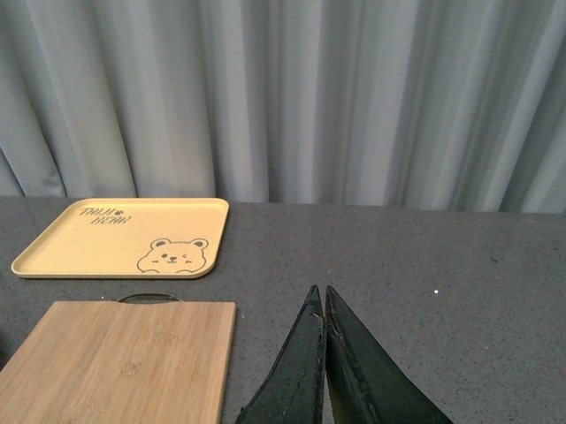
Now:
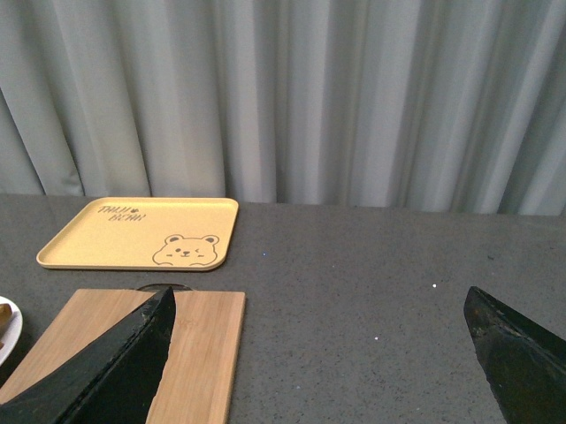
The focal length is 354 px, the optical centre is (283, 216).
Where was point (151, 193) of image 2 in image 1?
[137, 194]
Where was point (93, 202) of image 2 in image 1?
[75, 204]
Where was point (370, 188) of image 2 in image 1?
[367, 186]
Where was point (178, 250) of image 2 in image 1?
[164, 256]
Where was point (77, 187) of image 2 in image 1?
[58, 188]
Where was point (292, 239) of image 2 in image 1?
[285, 242]
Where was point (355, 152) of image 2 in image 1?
[351, 149]
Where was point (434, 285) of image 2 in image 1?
[436, 291]
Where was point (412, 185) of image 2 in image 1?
[410, 182]
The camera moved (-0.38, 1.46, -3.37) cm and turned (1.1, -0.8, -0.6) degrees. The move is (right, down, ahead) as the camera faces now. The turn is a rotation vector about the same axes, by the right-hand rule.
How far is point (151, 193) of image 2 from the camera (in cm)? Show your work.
Match in image 1: (137, 194)
Lens distortion: small
Without the rotation = (137, 194) rotated by (-1.1, 0.8, 0.6) degrees = (143, 199)
Shift in x = 143 - 151 = -8 px, too small to triangulate
Estimated depth ~ 76.7 cm
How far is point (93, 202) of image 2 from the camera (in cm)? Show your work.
Match in image 1: (75, 204)
Lens distortion: small
Without the rotation = (75, 204) rotated by (-1.1, 0.8, 0.6) degrees = (82, 209)
Shift in x = 82 - 93 = -11 px
Pixels from centre = 82 - 283 = -201 px
Depth = (focal length * move right - pixels from centre * move ahead) / shift = (354 * (-0.38) - (-201) * (-3.37)) / (-11) = (-134.52 - 677.37) / (-11) = -811.89 / (-11) = 73.8 cm
